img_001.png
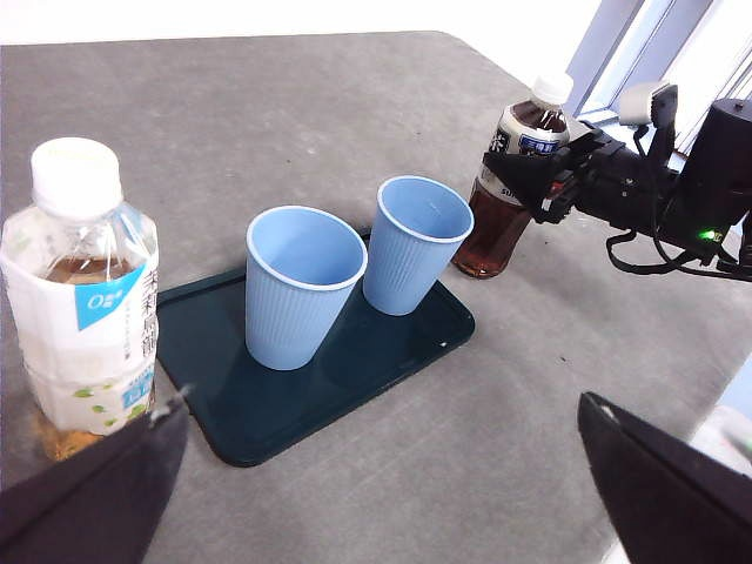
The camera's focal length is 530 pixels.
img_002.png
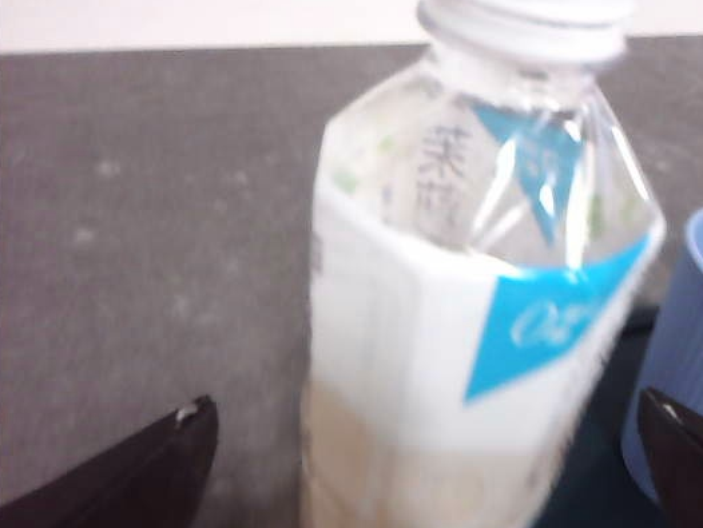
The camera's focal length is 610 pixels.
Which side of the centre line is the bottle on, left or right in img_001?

left

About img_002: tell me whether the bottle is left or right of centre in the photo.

right

